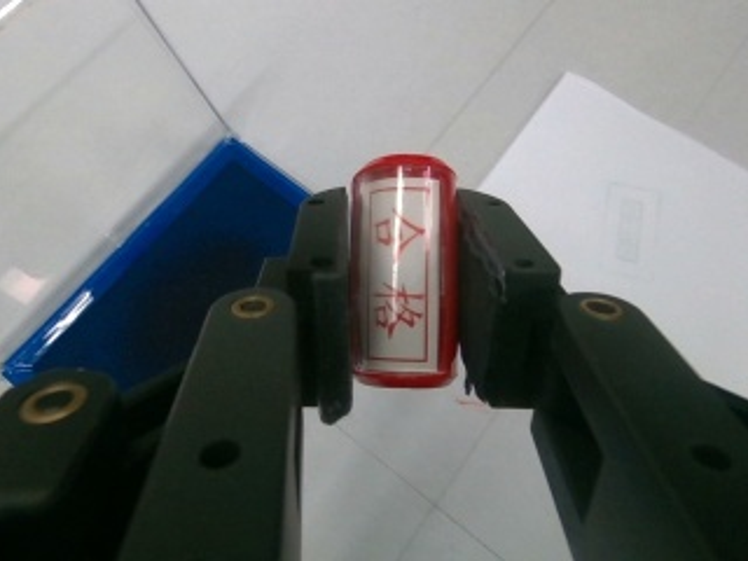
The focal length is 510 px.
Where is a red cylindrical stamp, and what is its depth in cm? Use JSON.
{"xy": [403, 211], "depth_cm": 10.2}
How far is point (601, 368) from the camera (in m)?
0.066
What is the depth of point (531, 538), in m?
0.192
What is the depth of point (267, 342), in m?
0.072
